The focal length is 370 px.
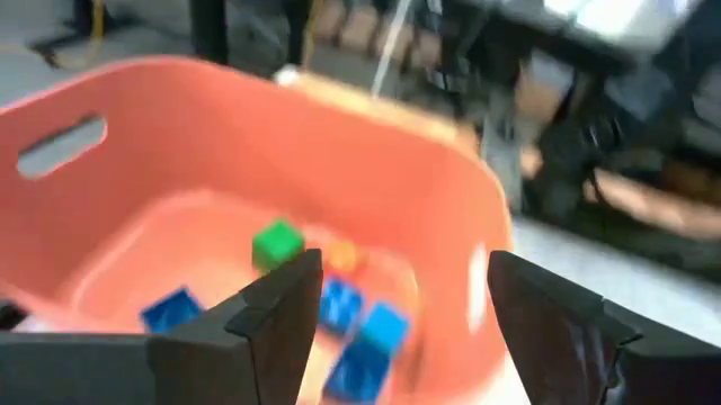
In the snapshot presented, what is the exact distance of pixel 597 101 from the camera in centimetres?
33.0

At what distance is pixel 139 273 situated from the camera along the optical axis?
0.843 ft

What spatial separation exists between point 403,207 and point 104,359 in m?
0.259

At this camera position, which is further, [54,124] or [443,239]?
[443,239]

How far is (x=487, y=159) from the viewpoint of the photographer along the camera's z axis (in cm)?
45.2

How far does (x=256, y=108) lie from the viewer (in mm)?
271

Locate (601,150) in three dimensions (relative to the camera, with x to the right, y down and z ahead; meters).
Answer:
(0.216, -0.051, 0.330)

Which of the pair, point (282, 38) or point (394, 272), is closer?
point (394, 272)

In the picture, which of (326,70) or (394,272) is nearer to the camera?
(394,272)

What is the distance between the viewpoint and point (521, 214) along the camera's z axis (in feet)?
1.330

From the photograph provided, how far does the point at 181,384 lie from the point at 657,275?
0.482 m

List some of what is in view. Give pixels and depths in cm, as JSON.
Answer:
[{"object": "green cube", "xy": [277, 243], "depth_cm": 26.9}]

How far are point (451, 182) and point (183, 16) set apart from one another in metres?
3.074

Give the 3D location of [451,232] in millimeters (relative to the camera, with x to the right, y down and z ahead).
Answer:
(63, 19, 265)

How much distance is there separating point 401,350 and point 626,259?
11.67 inches

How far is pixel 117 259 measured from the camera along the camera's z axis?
0.857 feet

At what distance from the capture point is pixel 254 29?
2.413m

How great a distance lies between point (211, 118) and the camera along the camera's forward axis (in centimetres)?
28.0
